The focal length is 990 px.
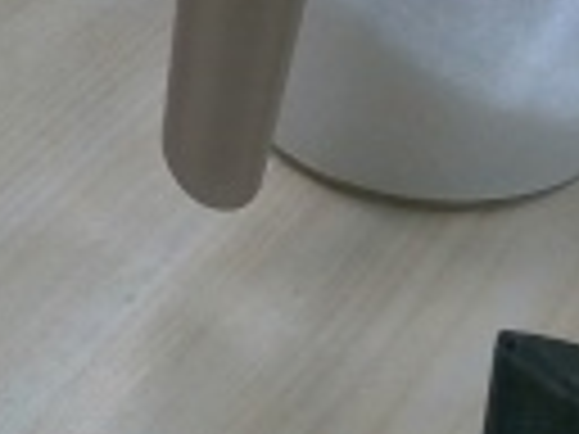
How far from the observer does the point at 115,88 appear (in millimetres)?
198

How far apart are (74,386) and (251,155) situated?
45 mm

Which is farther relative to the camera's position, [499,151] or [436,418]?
[499,151]

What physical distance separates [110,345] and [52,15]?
87 millimetres

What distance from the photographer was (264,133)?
142mm

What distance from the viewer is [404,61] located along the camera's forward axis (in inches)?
6.60

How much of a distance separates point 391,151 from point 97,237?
2.08 inches

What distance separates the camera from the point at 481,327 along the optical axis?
17.1 centimetres

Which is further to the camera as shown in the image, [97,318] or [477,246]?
[477,246]

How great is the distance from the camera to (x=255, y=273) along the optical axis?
6.76 inches

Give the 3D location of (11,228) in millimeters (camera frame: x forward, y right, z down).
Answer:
(170, -49, 2)

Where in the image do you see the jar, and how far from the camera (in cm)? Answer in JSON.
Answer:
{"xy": [468, 29], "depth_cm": 16.4}

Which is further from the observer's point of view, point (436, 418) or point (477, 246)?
point (477, 246)

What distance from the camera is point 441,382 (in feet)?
0.532

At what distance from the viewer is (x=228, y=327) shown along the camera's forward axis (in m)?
0.163

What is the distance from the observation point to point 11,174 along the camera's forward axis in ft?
0.586

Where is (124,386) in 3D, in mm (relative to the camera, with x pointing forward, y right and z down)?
(152, -26, 27)
